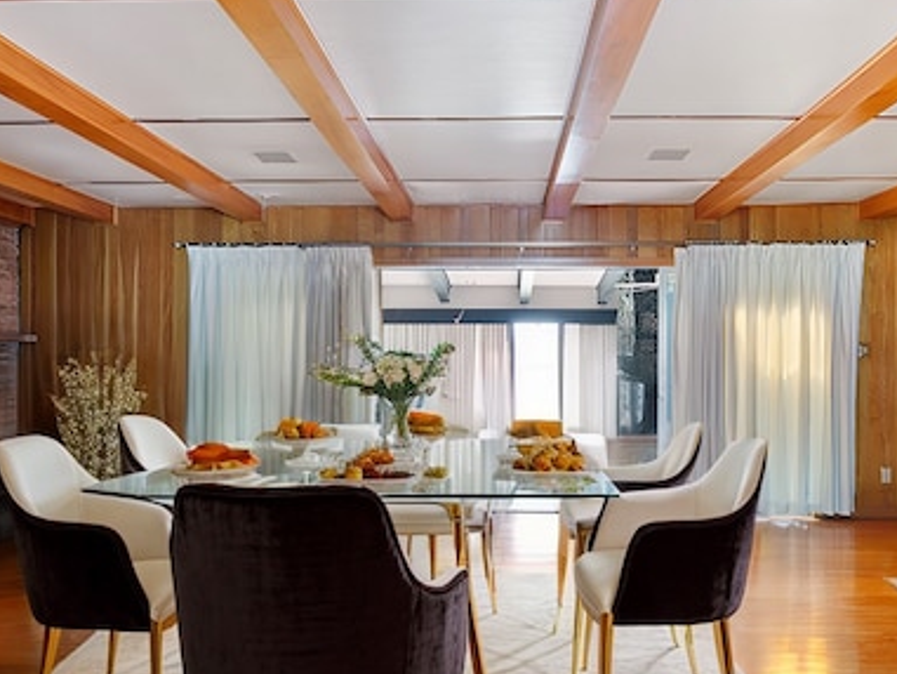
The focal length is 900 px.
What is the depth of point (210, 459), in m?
2.801
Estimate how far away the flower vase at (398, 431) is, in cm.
319.7
